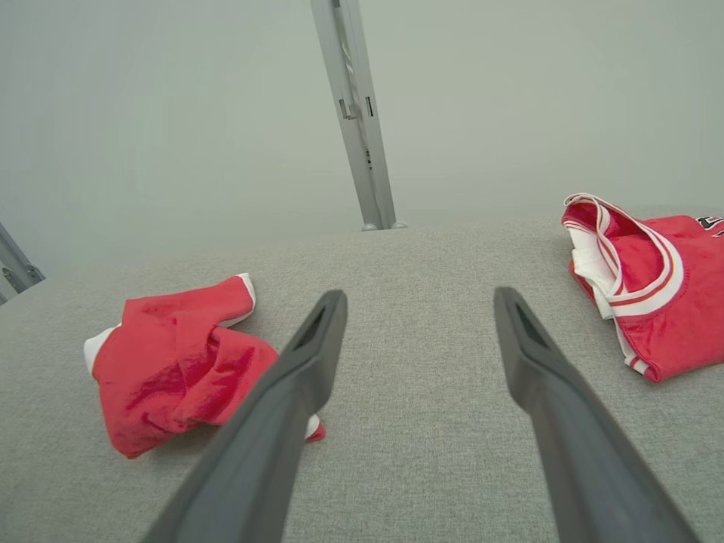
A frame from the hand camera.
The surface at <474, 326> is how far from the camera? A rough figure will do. 0.31 m.
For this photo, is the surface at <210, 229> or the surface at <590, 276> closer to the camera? The surface at <590, 276>.
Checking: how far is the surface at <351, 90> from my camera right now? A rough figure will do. 0.70 m.
